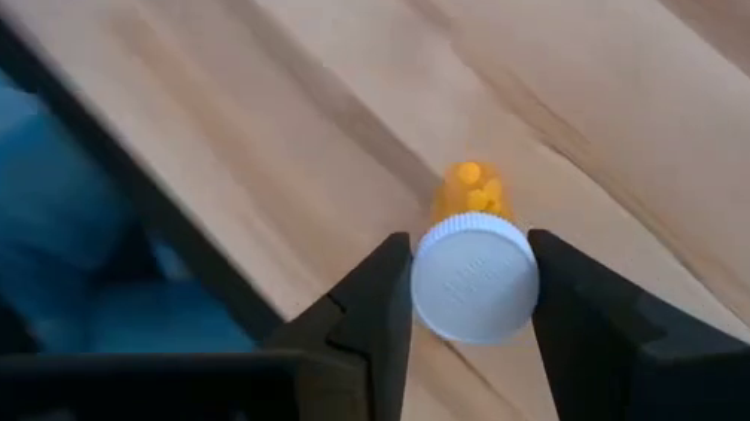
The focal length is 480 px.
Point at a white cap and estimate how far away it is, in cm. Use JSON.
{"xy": [475, 278], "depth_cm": 9.0}
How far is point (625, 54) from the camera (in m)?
0.145
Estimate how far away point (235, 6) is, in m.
0.187
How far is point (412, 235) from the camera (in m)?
0.178
